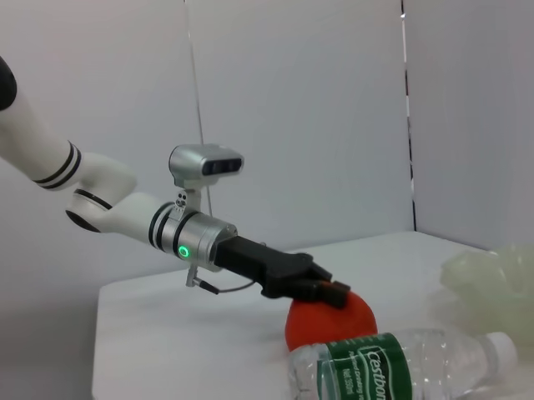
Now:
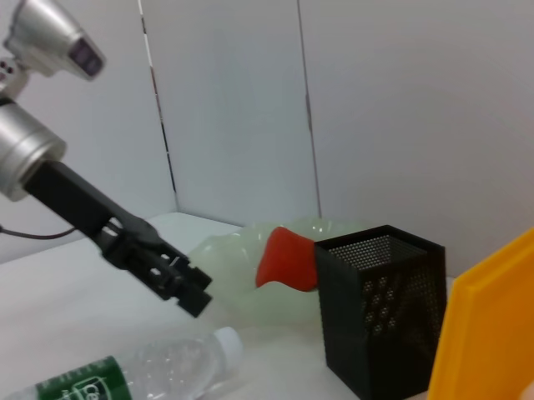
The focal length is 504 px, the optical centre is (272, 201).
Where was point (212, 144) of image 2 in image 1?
[463, 164]
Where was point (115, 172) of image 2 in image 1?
[360, 187]
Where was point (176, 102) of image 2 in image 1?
[427, 123]
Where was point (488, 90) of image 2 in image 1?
out of view
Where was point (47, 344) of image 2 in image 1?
hidden
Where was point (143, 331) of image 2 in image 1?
[396, 329]
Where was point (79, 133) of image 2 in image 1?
[334, 149]
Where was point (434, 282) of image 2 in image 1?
out of view
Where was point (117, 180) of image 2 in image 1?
[361, 194]
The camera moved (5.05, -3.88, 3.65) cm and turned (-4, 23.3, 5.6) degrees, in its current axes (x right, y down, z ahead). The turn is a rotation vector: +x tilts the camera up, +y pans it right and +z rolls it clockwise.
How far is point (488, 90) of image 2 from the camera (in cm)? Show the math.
Same point in image 1: out of view, so can't triangulate
Depth by eye ≈ 46.6 cm
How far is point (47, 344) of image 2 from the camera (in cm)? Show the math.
Same point in image 1: hidden, so can't triangulate
Depth by eye ≈ 52.7 cm
